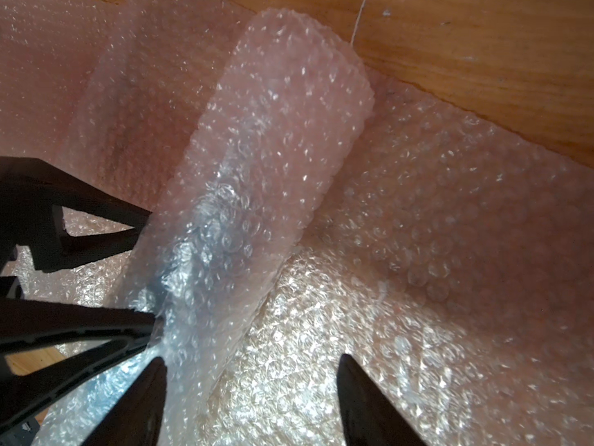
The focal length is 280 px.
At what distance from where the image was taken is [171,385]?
0.141 m

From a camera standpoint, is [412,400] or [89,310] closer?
[89,310]

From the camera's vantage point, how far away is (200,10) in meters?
0.193

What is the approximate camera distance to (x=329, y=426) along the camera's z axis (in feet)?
0.551

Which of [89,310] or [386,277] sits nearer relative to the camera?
[89,310]

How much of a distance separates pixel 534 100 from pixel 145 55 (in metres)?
0.254

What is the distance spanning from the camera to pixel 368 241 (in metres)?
0.163

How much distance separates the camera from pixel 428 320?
15.5cm

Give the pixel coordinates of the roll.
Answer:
[273,145]

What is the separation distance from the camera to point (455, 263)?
15.2cm

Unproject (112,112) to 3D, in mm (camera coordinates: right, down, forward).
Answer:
(-162, -91, 216)

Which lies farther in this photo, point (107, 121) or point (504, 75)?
point (107, 121)

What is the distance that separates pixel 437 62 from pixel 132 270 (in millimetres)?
193

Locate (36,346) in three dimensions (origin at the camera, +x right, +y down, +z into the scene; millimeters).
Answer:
(-98, 44, 90)

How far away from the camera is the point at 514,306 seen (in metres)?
0.147

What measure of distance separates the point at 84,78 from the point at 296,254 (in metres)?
0.253

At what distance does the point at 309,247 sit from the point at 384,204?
4.8 centimetres

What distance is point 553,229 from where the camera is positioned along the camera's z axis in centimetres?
14.4
